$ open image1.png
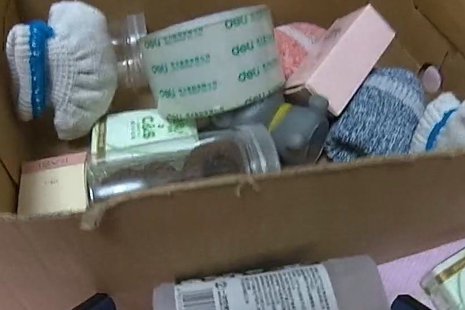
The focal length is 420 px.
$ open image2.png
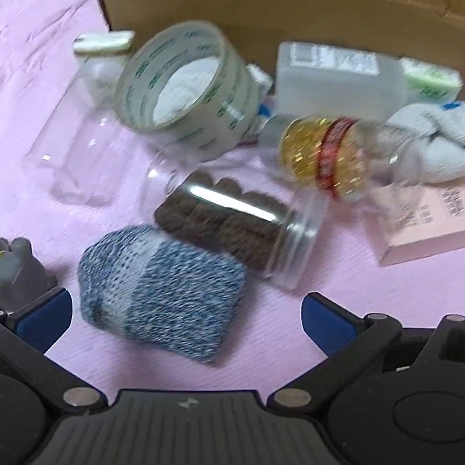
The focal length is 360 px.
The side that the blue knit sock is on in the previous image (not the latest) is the right.
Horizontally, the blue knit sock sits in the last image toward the left.
